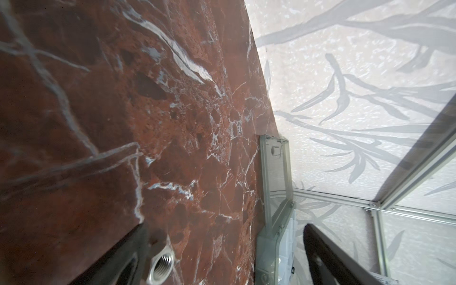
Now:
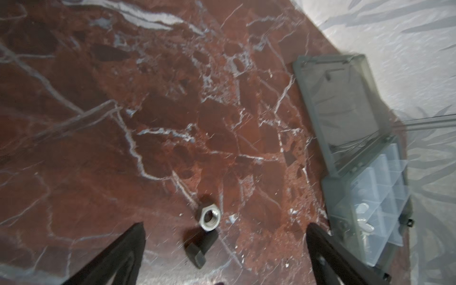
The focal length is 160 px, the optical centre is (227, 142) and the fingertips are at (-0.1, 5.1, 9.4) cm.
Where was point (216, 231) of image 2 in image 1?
out of view
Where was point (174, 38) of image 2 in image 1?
[203, 92]
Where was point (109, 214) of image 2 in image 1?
out of view
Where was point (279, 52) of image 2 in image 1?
[255, 126]
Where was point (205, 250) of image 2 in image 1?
out of view
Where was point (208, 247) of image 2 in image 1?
out of view
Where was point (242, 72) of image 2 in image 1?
[235, 136]
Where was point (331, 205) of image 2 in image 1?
[258, 258]
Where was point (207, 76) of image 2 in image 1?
[215, 134]
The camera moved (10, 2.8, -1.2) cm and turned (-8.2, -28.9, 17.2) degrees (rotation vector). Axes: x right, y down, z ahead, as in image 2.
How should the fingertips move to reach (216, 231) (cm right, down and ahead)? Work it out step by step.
Same point in image 1: out of view, so can't triangulate
Depth by eye ≈ 18.0 cm
Right of the camera ≈ -1.3 cm
Down from the camera ≈ 9.5 cm
From the fingertips = (right, down, depth) − fingertips = (-1.3, 9.5, 18.0) − (-0.1, 5.1, 9.4) = (-1.2, 4.4, 8.6) cm
Is that point where the fingertips would close? no
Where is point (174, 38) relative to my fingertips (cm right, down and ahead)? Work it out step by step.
Same point in image 1: (203, 92)
Lens distortion: small
Corrected for the turn = (203, 92) rotated by (8.2, 28.9, -17.2) degrees = (267, 61)
Parallax in x = 267 − 174 = 93 px
Pixels from centre = 267 − 227 = 40 px
Depth = (focal length × move right − pixels from centre × move ahead) / parallax = (160 × 10 − 40 × (-1.2)) / 93 = (1600 − (-48)) / 93 = 1648 / 93 = 17.7 cm
Right of the camera ≈ -5.9 cm
Down from the camera ≈ -10.8 cm
From the fingertips = (right, down, depth) − fingertips = (-5.9, -10.8, 17.7) − (-0.1, 5.1, 9.4) = (-5.8, -15.9, 8.3) cm
Is that point where the fingertips would close? no
